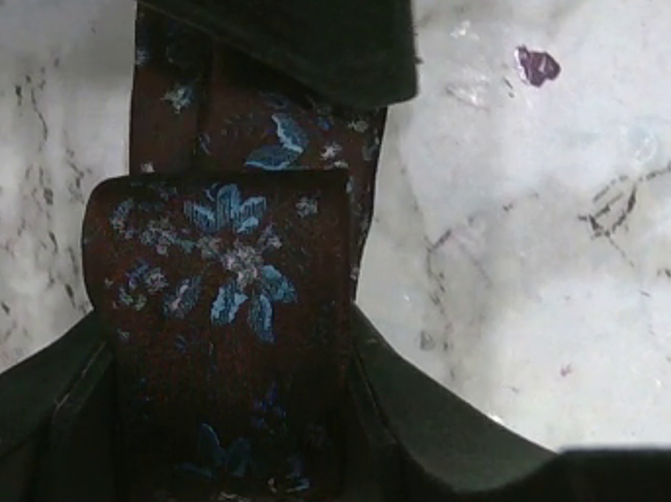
Which of the two, the surface at (49,149) or the surface at (159,0), is further from the camera? Format: JSON

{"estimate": "surface at (49,149)"}

Work out how far the surface at (0,323) is from the surface at (159,0). Give it in mm. Format: JSON

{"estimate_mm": 75}

How far from the surface at (468,266) is the surface at (49,149)? Give it in mm. Format: JSON

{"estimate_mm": 88}

Distance between the surface at (513,168) and the surface at (182,209) please
Give it in mm. Format: JSON

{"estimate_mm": 79}

Find which of the surface at (182,209) and the surface at (468,266) lies farther from the camera. Format: JSON

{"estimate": "surface at (468,266)"}

